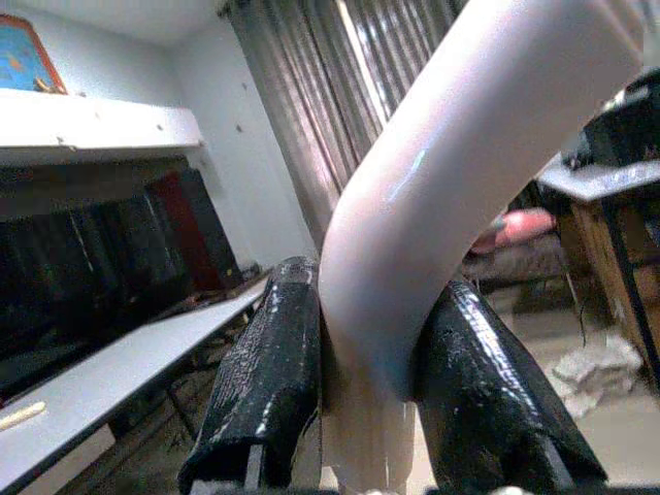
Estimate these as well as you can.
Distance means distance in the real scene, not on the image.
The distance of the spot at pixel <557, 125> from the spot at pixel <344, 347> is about 50 mm.
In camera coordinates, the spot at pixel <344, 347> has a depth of 73 mm.
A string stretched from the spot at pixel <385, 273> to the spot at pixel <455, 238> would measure 13 mm.
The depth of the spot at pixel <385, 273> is 70 mm.
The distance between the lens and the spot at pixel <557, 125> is 65 mm.
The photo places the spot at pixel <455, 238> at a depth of 69 mm.
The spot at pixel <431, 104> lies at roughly 61 mm from the camera.
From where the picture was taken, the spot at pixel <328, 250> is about 72 mm away.
